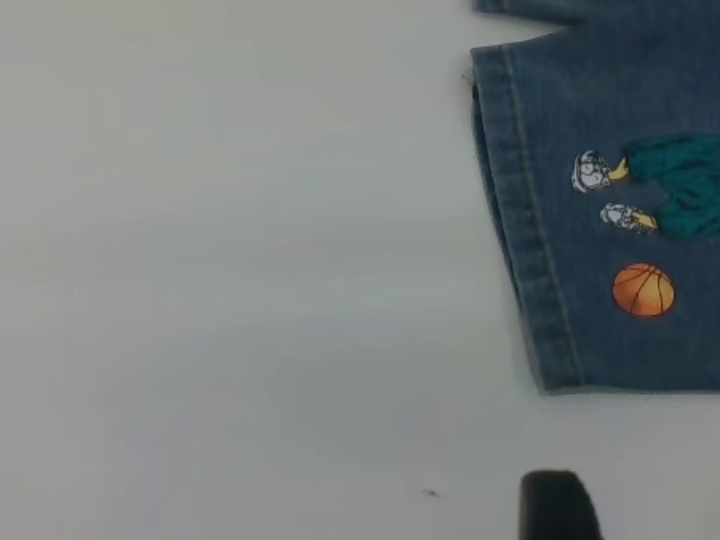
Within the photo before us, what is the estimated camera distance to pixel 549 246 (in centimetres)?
44.7

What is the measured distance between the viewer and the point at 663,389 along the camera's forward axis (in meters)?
0.408

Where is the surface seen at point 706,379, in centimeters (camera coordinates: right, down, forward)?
(14.8, 4.7, 41.0)

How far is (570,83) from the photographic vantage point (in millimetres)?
493

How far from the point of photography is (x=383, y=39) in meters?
0.528

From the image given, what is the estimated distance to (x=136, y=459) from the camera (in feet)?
1.310

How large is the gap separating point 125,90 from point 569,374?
0.267 m

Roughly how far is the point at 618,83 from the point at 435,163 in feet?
0.335

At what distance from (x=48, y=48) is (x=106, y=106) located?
0.173ft

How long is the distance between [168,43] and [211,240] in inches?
5.12

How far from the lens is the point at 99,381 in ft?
1.376

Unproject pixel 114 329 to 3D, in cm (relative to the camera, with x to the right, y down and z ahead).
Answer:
(-10.7, 2.6, 43.3)

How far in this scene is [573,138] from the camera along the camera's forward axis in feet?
1.566

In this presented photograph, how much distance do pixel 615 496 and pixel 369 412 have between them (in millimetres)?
106

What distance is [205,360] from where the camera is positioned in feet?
1.391

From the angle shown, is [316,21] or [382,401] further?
[316,21]

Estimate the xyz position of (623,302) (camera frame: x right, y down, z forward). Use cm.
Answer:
(11.7, 1.5, 43.0)

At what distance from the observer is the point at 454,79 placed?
0.511 m

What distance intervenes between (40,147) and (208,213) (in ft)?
0.304
